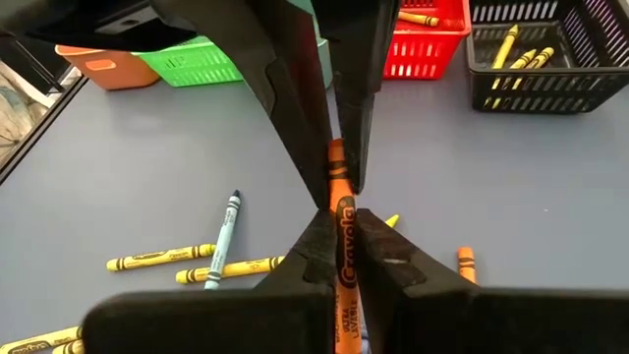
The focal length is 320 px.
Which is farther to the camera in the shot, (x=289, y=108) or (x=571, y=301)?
(x=289, y=108)

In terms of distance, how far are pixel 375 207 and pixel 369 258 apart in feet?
0.528

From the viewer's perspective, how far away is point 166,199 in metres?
0.277

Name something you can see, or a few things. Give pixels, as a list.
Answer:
- orange crayon [343,245]

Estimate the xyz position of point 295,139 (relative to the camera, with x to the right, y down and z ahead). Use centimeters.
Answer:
(-0.6, -1.2, 10.3)

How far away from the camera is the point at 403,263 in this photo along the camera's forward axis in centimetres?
6.9

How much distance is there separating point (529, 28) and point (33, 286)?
19.68 inches

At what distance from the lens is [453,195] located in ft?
0.759

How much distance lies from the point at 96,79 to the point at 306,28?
1.172 ft

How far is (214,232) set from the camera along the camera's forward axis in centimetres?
24.9

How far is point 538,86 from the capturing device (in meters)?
0.229

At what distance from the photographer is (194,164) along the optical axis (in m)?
0.295

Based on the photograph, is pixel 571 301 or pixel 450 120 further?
pixel 450 120

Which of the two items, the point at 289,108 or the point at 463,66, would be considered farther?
the point at 463,66

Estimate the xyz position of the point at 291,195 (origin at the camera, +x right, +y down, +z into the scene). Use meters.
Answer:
(-0.018, 0.016, 0.256)

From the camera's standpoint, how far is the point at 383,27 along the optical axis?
8.8 centimetres

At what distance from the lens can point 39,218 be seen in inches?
11.39

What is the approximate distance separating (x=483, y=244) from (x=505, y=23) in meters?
0.251
